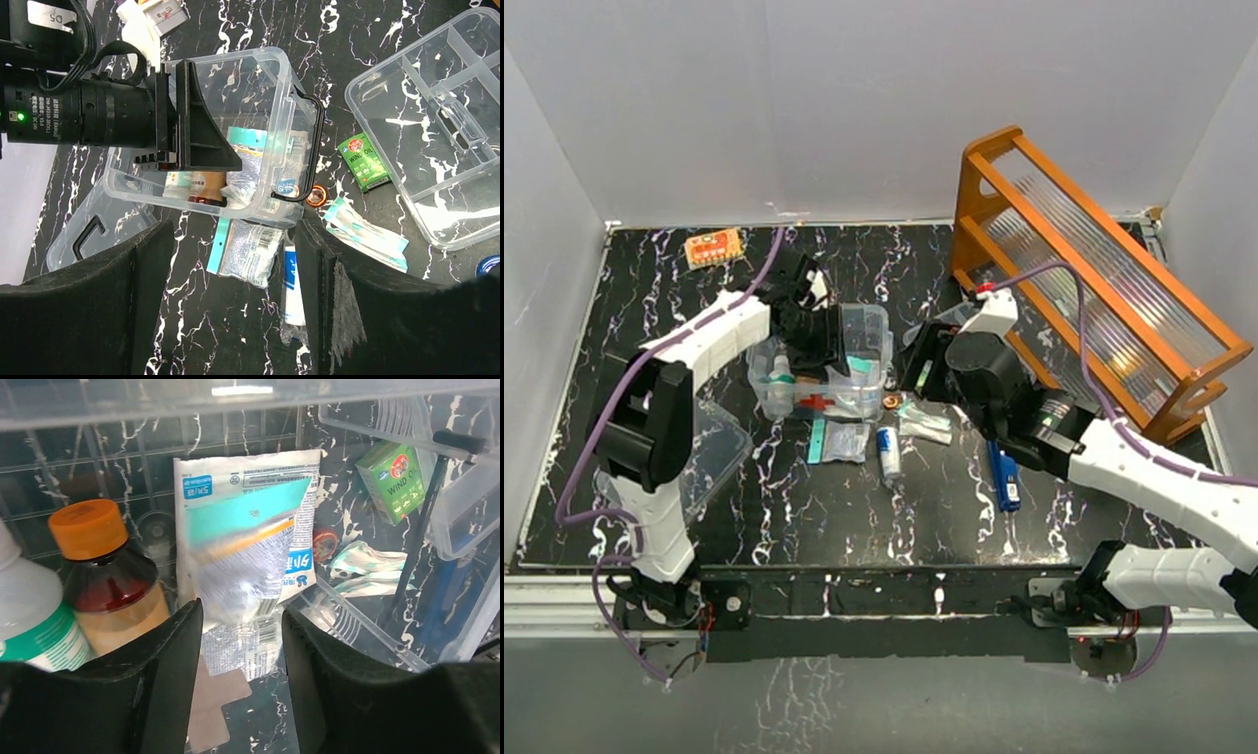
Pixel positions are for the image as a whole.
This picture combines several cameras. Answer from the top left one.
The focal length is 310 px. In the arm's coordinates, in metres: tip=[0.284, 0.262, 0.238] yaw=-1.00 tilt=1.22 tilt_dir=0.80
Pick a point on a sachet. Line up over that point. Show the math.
Sachet: at (250, 248)
Where the gripper would land: (341, 253)
Offset right in the image ~ -0.106 m
Offset up in the image ~ 0.009 m
Image right, in the arm's axes = (cos(yaw), sin(yaw)) = (cos(-1.00), sin(-1.00)) = (0.540, -0.841)
Image up, in the arm's axes = (-sin(yaw), cos(yaw)) = (0.841, 0.540)
Move = offset right * image right + offset up * image up = -0.106 * (0.540, -0.841) + 0.009 * (0.841, 0.540) = (-0.050, 0.094) m
Target = tip + move = (0.284, 0.262) + (-0.050, 0.094) = (0.234, 0.356) m
Distance to move = sqrt((-0.050)**2 + 0.094**2) = 0.106 m
Lined up to begin with (within 0.02 m)? 0.106 >= 0.02, so no
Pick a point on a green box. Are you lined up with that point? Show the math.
Green box: at (363, 159)
Where the gripper would land: (341, 253)
Offset right in the image ~ 0.036 m
Offset up in the image ~ 0.095 m
Image right, in the arm's axes = (cos(yaw), sin(yaw)) = (cos(-1.00), sin(-1.00)) = (0.540, -0.841)
Image up, in the arm's axes = (-sin(yaw), cos(yaw)) = (0.841, 0.540)
Move = offset right * image right + offset up * image up = 0.036 * (0.540, -0.841) + 0.095 * (0.841, 0.540) = (0.099, 0.021) m
Target = tip + move = (0.284, 0.262) + (0.099, 0.021) = (0.383, 0.283) m
Distance to move = sqrt(0.099**2 + 0.021**2) = 0.101 m
Lined up (within 0.02 m)? 0.101 >= 0.02, so no
